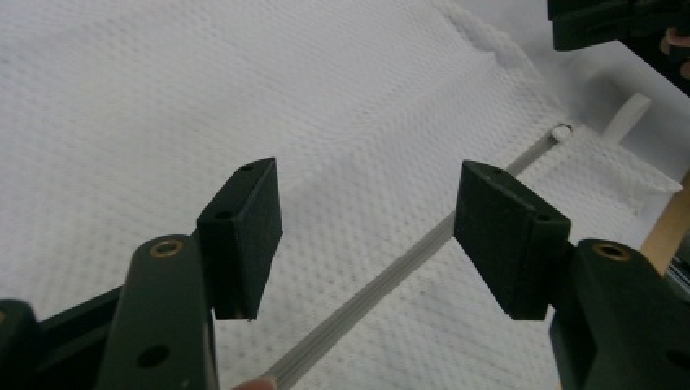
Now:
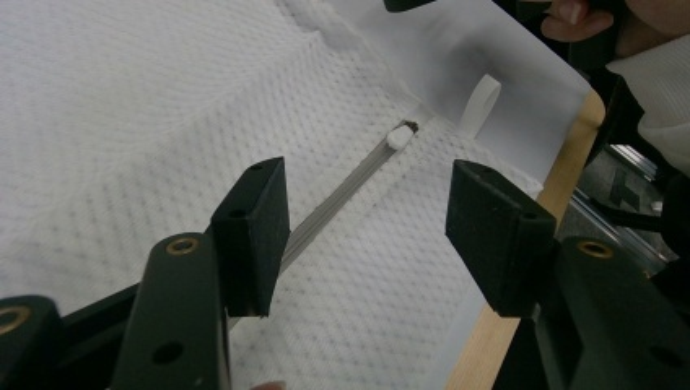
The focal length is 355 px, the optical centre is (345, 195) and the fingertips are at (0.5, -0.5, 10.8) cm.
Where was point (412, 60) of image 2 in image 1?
[560, 83]
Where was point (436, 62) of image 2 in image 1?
[575, 88]
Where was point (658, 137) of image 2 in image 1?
out of view
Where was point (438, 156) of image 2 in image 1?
[589, 152]
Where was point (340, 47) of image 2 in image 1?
[508, 65]
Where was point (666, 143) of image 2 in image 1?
out of view
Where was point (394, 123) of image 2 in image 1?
[554, 124]
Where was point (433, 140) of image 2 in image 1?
[585, 140]
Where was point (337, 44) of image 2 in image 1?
[506, 63]
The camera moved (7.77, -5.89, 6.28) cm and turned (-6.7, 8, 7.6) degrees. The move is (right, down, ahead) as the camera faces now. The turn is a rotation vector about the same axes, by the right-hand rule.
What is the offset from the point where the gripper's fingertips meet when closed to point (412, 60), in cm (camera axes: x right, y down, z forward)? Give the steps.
Match in image 1: (560, 83)
Lens distortion: small
Corrected for the turn = (560, 83) rotated by (6.7, -8, -7.6) degrees = (487, 21)
Shift in x = 487 - 412 = 75 px
Pixels from centre = 487 - 345 = 142 px
Depth = (focal length * move right - pixels from centre * move ahead) / shift = (355 * 7.77 - 142 * 6.28) / 75 = (2758.35 - 891.76) / 75 = 1866.59 / 75 = 24.9 cm
Right of the camera = (x - centre x) * depth / focal length = (412 - 345) * 24.9 / 355 = 4.7 cm
Down from the camera = (y - centre y) * depth / focal length = (60 - 195) * 24.9 / 355 = -9.5 cm
Offset = (right, down, depth) - fingertips = (4.7, -9.5, 24.9) - (0.5, -0.5, 10.8) = (4.2, -9.0, 14.1) cm
Would the fingertips close on that exact spot? no
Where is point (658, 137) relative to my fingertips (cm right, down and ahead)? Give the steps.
Match in image 1: out of view, so can't triangulate
Depth ≈ 22.6 cm
Right of the camera ≈ 20.2 cm
Down from the camera ≈ -3.7 cm
Offset = (right, down, depth) - fingertips = (20.2, -3.7, 22.6) - (0.5, -0.5, 10.8) = (19.7, -3.2, 11.8) cm
Would the fingertips close on that exact spot? no
